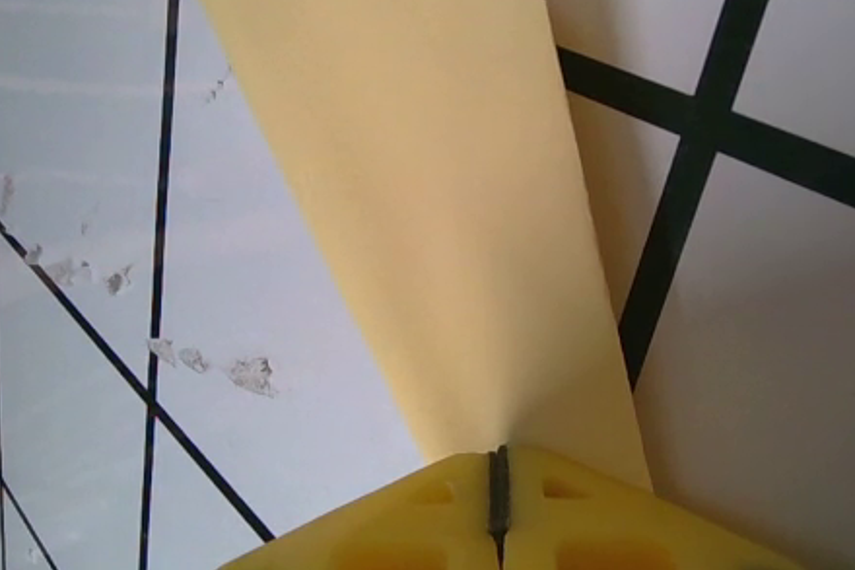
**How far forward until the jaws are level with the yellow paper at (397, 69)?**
Approx. 0.9 inches.

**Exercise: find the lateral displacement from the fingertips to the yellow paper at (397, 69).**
Close to 0.5 inches left.

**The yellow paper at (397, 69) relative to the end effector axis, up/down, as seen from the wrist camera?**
A correction of 1.8 inches up.

